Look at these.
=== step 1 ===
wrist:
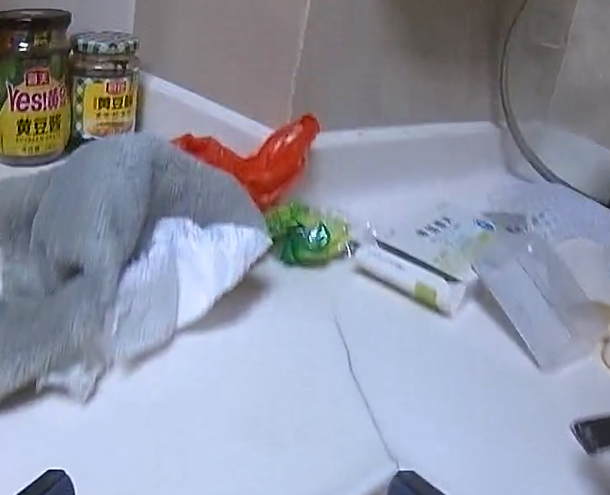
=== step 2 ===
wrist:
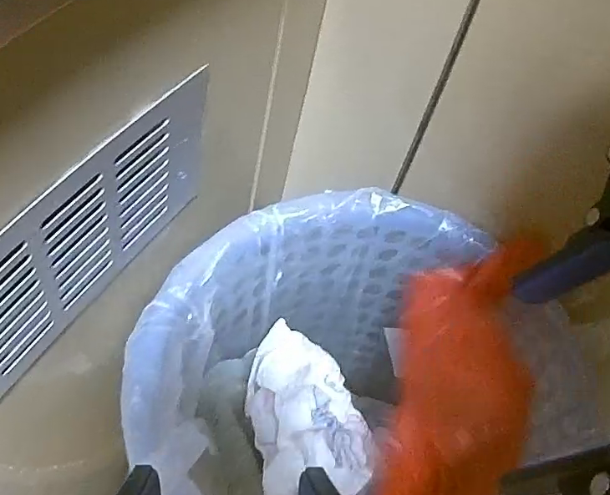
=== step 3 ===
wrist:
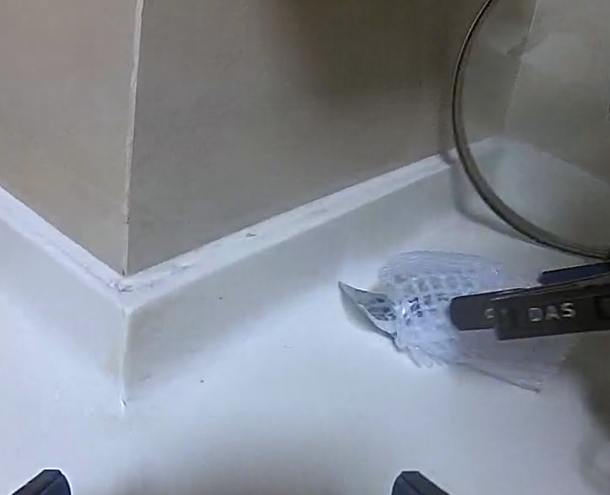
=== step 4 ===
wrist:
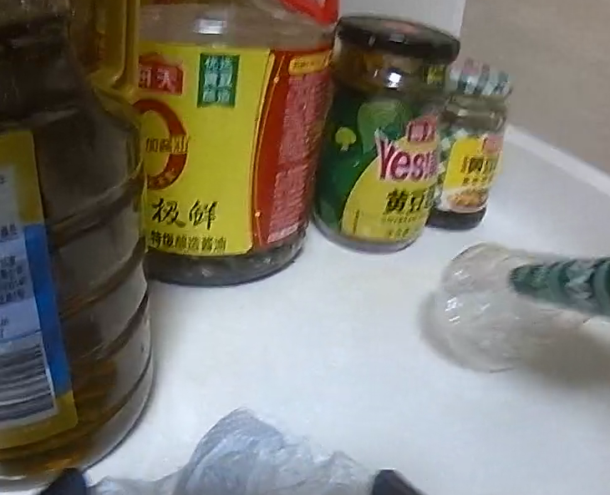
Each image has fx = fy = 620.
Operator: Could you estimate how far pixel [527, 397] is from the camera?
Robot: 26.6 cm
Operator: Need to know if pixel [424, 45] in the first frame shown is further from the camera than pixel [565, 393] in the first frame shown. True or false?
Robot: true
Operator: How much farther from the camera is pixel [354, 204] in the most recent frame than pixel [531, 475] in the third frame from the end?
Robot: 14.3 cm
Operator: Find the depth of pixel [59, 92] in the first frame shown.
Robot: 45.6 cm
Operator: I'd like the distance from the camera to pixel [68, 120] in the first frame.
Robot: 47.6 cm
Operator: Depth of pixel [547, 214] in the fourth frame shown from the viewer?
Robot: 39.4 cm
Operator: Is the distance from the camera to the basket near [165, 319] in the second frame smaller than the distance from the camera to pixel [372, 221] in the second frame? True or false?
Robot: true
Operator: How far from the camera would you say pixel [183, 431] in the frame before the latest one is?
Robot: 27.0 cm
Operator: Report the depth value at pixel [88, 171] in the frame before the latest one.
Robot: 25.8 cm
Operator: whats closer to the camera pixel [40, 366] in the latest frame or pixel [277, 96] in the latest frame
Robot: pixel [40, 366] in the latest frame
